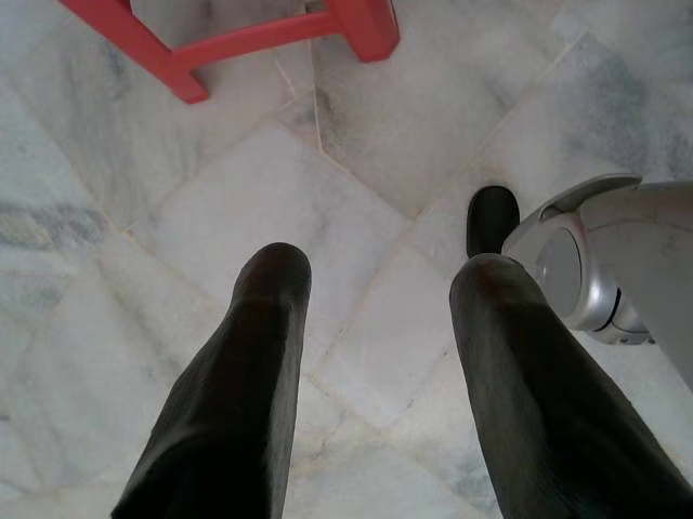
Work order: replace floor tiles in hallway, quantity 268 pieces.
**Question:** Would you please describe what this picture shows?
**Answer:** Two dark gripper fingers point over a pale, grey-veined tiled floor, with part of a red piece of furniture at the top and a silver and grey object with a black rounded end at the right.

**Question:** How far is the point at <340, 257> away from the marble floor tiles seen at <272, 204>? Tell me briefly.
**Answer:** Just about 0.13 m.

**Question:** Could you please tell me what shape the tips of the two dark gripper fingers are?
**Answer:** The tips of the two dark fingers are rounded.

**Question:** Is the point at <72, 58> out past 0.4 m from the camera? (yes/no)
**Answer:** Yes

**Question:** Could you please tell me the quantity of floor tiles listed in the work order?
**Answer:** The work order lists 268 pieces.

**Question:** Judge whether the point at <566, 69> lies more than 0.2 m away from the camera. (yes/no)
**Answer:** Yes

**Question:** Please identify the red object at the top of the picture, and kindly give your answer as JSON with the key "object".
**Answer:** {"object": "part of a red stool or similar piece of furniture, with legs joined by a crossbar"}

**Question:** depth check: the marble floor tiles seen at <272, 204> vs the point at <73, 481>, which is farther
Tell me briefly.
**Answer:** That's the point at <73, 481>.

